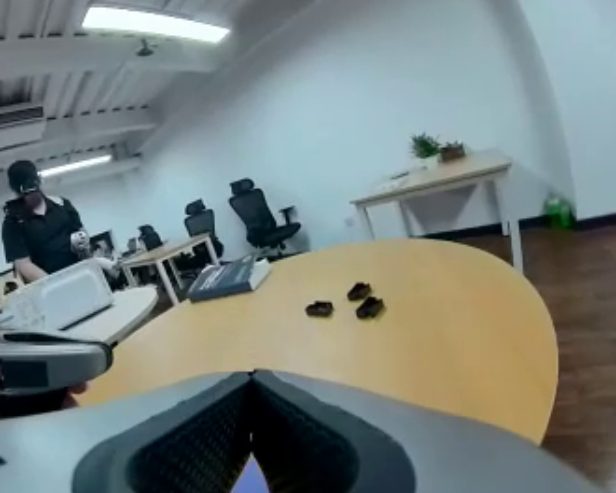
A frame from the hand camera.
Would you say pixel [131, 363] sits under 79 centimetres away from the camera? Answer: Yep.
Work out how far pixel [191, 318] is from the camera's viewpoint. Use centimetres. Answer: 77 centimetres.
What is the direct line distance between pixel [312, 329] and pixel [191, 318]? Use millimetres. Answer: 422 millimetres.
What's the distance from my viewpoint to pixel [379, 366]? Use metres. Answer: 0.39 metres.
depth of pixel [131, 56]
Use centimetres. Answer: 202 centimetres.
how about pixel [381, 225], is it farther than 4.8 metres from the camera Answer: Nope.
